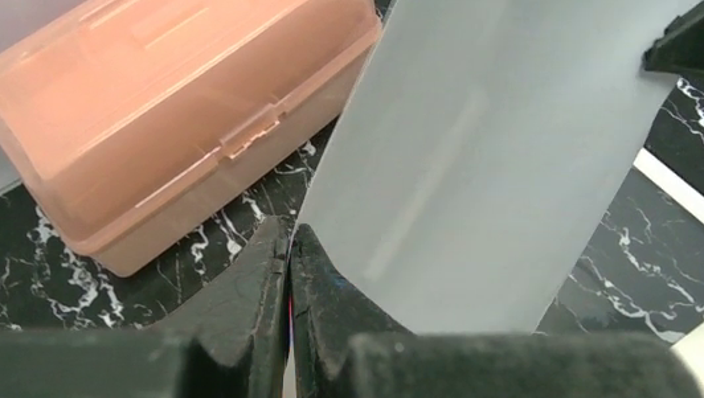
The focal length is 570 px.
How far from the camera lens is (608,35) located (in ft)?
0.826

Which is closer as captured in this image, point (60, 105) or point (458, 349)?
point (458, 349)

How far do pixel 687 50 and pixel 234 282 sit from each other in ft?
0.920

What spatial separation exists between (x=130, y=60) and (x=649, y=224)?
567mm

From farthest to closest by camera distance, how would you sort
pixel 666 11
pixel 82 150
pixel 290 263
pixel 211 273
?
pixel 211 273
pixel 82 150
pixel 666 11
pixel 290 263

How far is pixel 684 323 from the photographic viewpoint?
1.942ft

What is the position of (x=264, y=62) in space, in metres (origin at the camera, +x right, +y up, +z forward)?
(-0.089, 0.137, 0.563)

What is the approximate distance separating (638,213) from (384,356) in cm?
69.0

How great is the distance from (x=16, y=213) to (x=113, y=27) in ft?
0.982

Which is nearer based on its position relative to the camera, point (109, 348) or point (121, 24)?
point (109, 348)

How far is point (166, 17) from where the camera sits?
0.551 m

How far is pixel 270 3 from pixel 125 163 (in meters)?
0.213

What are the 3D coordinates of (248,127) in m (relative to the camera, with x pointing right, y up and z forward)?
(-0.109, 0.075, 0.588)

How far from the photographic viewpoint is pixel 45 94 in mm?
510

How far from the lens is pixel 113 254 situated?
1.894 feet

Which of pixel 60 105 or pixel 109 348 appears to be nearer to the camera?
pixel 109 348

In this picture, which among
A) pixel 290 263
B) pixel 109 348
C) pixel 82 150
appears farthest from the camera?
pixel 82 150

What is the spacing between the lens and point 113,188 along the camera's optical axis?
52.2 centimetres

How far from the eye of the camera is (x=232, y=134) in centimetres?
58.0

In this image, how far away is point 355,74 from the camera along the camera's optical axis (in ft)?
2.256

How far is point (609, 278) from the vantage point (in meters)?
0.617

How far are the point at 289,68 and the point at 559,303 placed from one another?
36.6 cm

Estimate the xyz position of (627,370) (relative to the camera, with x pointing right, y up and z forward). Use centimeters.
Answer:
(1.6, -1.0, 3.5)
